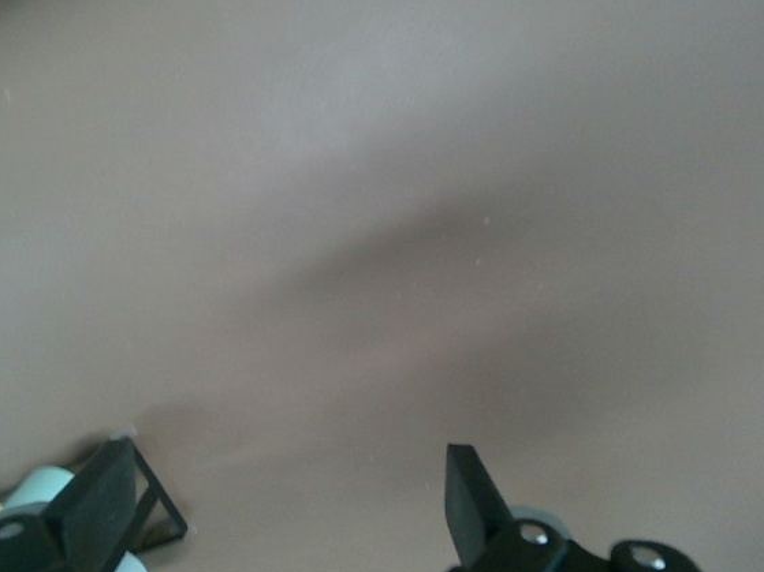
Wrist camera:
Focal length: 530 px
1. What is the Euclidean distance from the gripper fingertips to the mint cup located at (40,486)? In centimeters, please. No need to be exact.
41 centimeters.
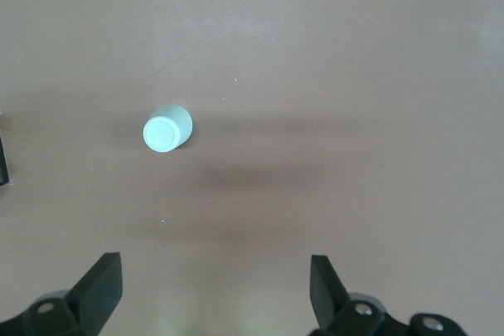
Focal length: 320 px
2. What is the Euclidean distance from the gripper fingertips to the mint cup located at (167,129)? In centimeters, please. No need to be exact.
34 centimeters.
